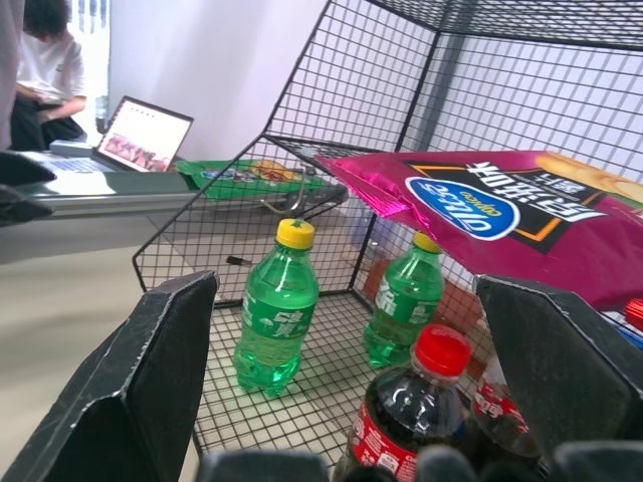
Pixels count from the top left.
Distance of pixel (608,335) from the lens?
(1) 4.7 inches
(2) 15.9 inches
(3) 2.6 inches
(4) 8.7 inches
3
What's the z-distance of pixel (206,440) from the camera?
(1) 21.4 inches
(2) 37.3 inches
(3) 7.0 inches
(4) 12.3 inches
4
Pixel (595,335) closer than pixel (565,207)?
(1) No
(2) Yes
2
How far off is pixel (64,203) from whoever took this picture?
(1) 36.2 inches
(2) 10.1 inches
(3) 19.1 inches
3
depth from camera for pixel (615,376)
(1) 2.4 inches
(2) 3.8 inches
1
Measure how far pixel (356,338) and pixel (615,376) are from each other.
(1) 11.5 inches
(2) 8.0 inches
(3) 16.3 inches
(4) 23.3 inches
3
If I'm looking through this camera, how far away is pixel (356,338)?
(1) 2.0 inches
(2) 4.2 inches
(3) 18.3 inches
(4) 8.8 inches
3
